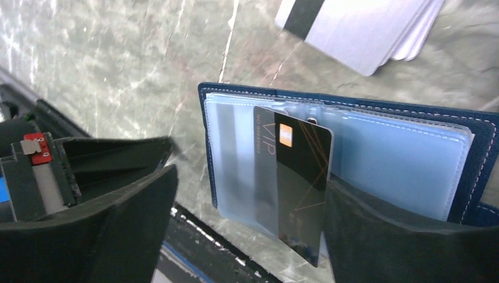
<question>please estimate depth for the black VIP card seen at (303, 138)
[centimetres] No need to be exact. Leave out the unit.</question>
<answer>12</answer>
<question>Looking at the image, how far left or right of the fingertips is the black VIP card seen at (303, 138)? [centimetres] No need to be exact.</question>
<answer>right by 3</answer>
